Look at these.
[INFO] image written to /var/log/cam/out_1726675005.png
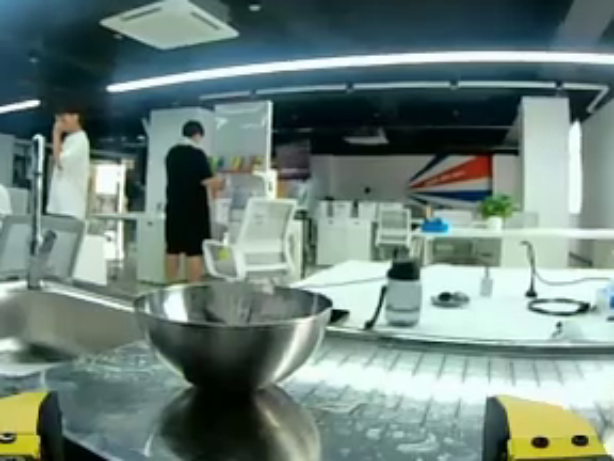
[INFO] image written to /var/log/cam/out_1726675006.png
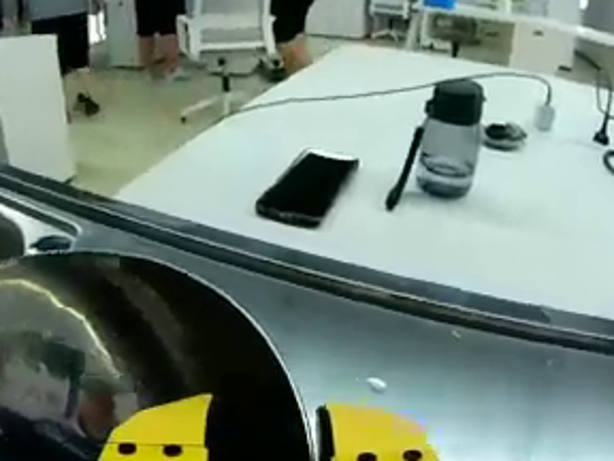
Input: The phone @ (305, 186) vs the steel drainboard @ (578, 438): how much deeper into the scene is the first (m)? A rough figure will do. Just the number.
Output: 0.3
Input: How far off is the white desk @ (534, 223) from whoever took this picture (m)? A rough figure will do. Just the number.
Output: 0.5
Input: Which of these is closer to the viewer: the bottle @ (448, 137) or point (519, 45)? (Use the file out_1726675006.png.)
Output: bottle @ (448, 137)
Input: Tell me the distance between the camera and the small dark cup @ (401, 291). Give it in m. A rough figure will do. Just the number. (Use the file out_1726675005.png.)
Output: 0.9
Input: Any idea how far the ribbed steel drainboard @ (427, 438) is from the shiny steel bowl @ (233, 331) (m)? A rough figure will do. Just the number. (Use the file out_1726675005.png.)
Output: 0.2
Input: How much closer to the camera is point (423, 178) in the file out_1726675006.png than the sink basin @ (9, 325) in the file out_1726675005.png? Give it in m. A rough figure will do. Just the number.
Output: 0.2
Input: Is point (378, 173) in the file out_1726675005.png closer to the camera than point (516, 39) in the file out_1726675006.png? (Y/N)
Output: N
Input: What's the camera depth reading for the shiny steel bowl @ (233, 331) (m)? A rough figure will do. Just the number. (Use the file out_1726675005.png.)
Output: 0.4
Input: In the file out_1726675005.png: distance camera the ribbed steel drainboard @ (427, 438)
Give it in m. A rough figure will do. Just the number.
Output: 0.3
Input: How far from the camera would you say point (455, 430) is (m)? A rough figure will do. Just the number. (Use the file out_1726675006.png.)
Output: 0.2
